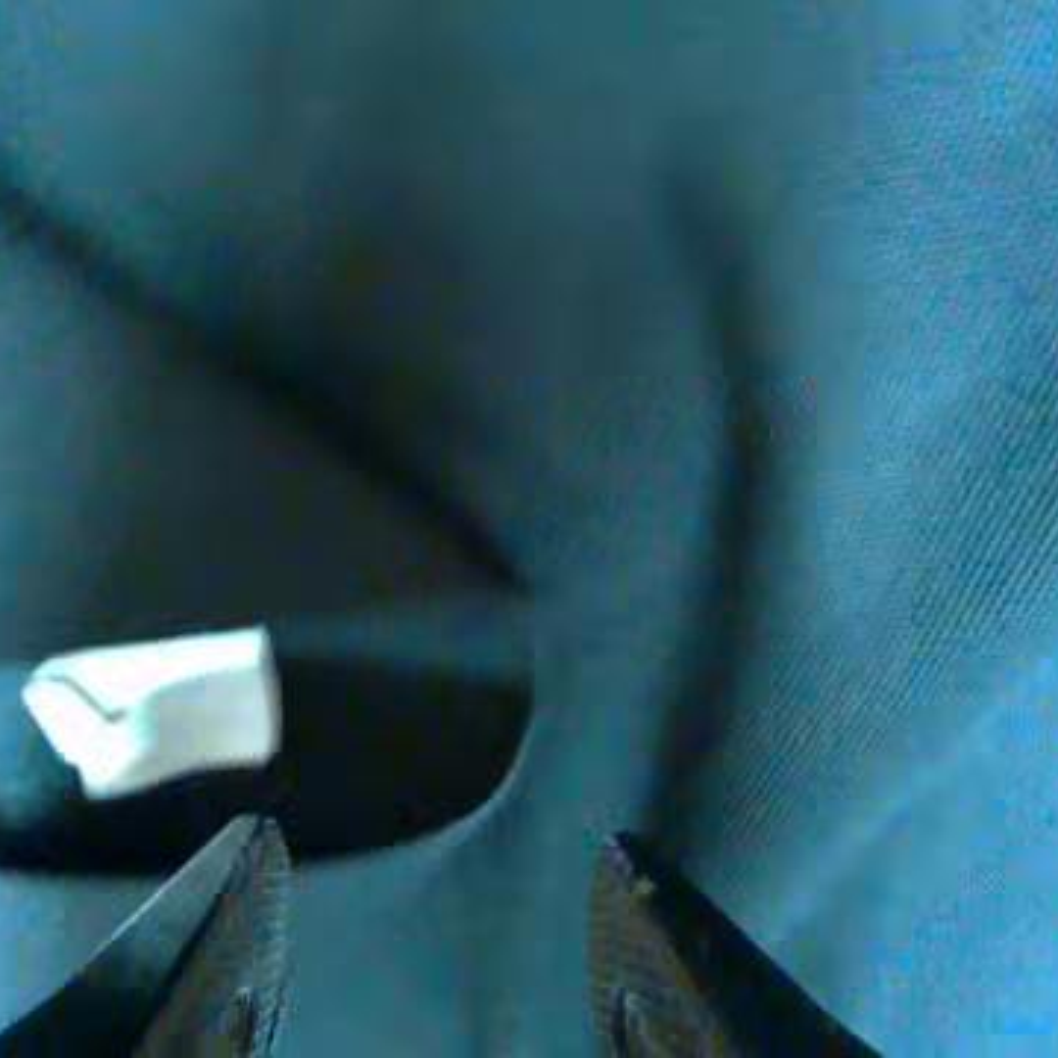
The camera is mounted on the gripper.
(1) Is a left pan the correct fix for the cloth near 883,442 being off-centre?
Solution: no
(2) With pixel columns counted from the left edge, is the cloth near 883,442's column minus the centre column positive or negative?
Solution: positive
